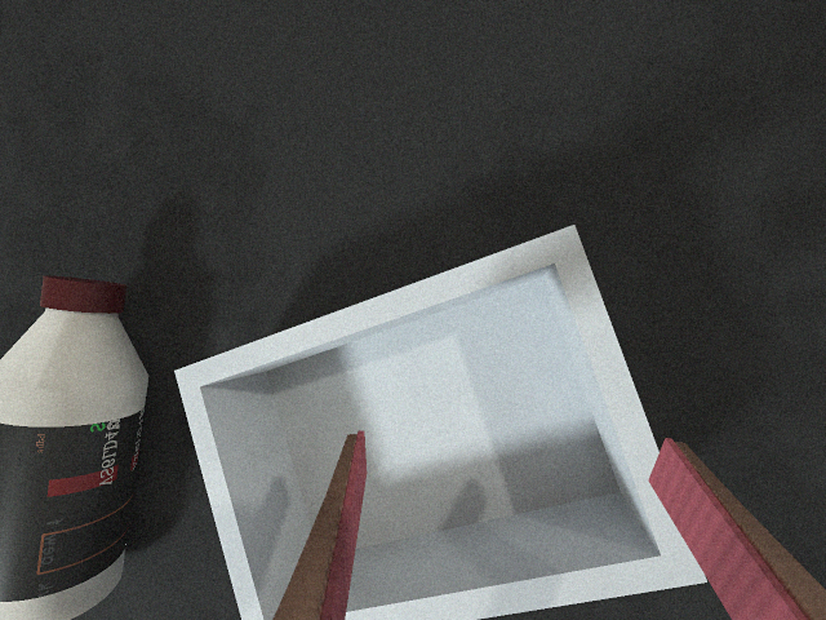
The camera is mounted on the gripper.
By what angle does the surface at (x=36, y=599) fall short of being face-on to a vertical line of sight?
about 46 degrees
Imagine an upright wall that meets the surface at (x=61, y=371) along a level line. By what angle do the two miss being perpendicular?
about 50 degrees
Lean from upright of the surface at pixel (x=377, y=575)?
about 0 degrees
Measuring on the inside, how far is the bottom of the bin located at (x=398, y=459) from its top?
about 1.6 inches
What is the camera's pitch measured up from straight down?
about 13 degrees
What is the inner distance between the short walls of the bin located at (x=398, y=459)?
about 5.1 inches
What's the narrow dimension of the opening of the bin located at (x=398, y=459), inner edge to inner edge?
about 3.4 inches
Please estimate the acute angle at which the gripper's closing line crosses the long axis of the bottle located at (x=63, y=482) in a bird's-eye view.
about 82 degrees
